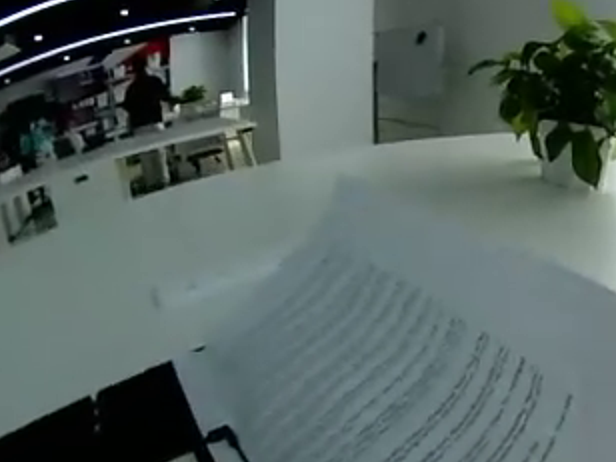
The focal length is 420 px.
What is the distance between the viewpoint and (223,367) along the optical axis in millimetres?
300

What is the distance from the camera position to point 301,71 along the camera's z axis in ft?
8.927

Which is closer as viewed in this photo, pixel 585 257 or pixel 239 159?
pixel 585 257

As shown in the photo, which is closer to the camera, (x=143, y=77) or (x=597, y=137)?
(x=597, y=137)

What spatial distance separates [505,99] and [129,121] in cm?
421.9

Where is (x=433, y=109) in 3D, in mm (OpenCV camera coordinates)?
(942, -1007, 3212)

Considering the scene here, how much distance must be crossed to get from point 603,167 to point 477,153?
440 millimetres

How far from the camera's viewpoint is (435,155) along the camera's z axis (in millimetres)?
997

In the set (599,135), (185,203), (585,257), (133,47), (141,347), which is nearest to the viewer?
(141,347)

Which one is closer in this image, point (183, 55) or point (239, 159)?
point (239, 159)

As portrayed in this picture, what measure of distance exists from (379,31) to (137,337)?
149.61 inches

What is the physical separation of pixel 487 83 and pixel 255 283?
110.08 inches

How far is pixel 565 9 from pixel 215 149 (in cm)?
368.9

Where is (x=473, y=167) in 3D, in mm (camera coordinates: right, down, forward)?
(348, -148, 863)

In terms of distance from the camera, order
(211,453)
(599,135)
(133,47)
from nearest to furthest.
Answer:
(211,453), (599,135), (133,47)

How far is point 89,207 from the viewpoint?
6.803 ft

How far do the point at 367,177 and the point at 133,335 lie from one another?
56.5 cm

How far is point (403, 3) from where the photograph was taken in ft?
10.743

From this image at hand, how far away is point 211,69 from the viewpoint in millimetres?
6571

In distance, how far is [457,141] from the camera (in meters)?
1.181

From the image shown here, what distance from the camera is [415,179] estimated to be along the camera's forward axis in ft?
2.574

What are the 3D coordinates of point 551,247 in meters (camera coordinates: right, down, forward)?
(0.289, 0.012, 0.447)

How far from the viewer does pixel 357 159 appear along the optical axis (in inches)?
39.95
